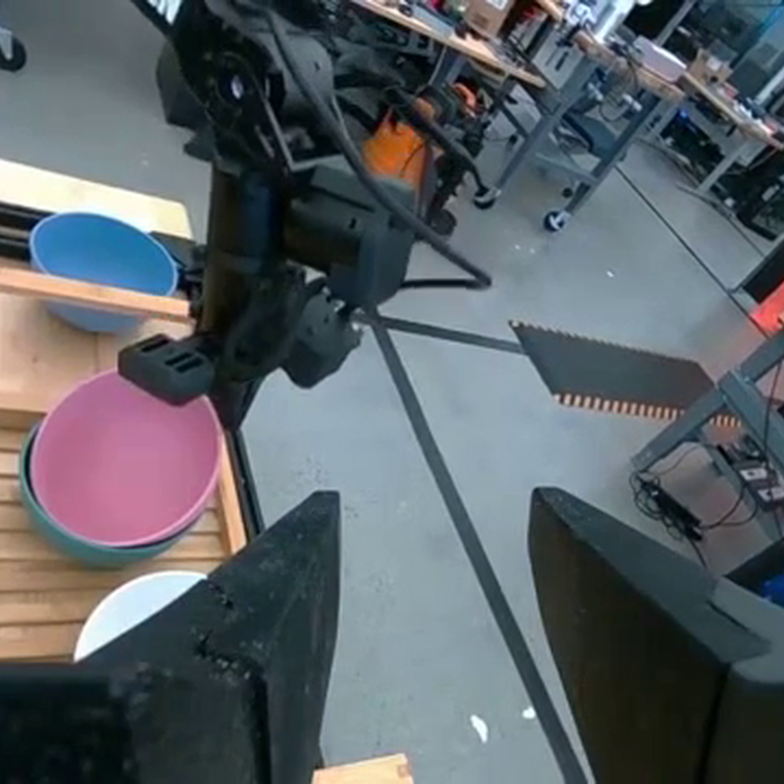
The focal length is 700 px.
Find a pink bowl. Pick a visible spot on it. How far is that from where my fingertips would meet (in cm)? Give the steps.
Where the fingertips would meet: pixel (432, 516), depth ≈ 10.9 cm
Pink bowl: pixel (127, 449), depth ≈ 59.4 cm
Forward = object depth - fingertip depth = 59.4 - 10.9 = 48.5 cm
Right of the fingertips ≈ -21.1 cm
Down from the fingertips ≈ 2.6 cm
Total distance = √(forward² + right² + down²) = √(48.5² + (-21.1)² + 2.6²) = 53.0 cm
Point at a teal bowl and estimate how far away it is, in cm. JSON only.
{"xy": [103, 556], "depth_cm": 52.0}
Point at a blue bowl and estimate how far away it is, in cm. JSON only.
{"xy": [92, 249], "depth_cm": 77.6}
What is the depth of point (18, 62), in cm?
262.9
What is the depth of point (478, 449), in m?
2.36
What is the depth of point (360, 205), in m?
0.41
